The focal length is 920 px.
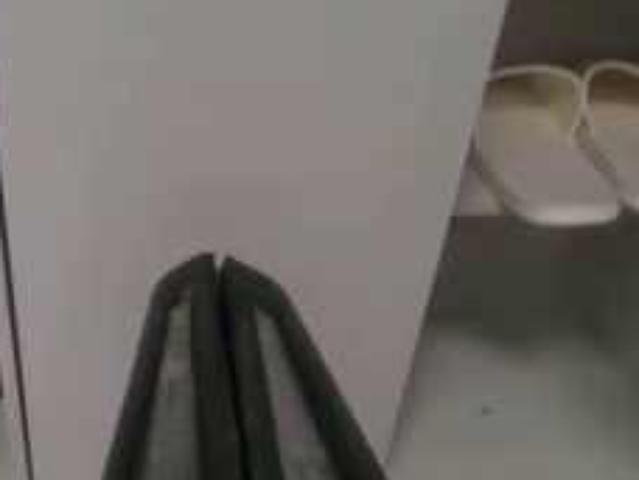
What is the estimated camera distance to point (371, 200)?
1.883 ft

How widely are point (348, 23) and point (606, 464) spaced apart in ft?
1.651

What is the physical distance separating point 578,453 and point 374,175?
15.86 inches

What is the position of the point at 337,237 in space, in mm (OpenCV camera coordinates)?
(9, -1, 585)

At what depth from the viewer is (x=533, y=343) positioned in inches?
36.97

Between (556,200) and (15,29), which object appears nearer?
(15,29)

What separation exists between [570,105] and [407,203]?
0.236 metres

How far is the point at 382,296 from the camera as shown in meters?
0.623

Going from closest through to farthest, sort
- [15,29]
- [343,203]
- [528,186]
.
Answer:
1. [15,29]
2. [343,203]
3. [528,186]

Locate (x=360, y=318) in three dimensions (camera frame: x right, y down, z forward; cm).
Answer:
(2.5, 5.4, 63.0)

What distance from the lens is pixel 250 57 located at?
0.499m

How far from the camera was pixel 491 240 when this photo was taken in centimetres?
104.4

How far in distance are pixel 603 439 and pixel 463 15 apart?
480mm

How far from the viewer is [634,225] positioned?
908 millimetres

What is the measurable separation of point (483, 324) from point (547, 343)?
0.204 ft

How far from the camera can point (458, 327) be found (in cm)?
94.5

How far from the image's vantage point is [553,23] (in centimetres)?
89.7

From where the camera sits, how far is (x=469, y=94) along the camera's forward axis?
21.51 inches

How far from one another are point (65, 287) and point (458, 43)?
0.871ft

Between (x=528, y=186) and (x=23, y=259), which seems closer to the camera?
(x=23, y=259)

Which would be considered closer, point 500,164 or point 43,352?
point 43,352

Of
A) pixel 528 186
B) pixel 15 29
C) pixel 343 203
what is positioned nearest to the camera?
pixel 15 29

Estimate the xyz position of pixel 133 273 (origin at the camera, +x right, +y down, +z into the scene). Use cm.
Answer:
(-11.6, 2.1, 56.0)
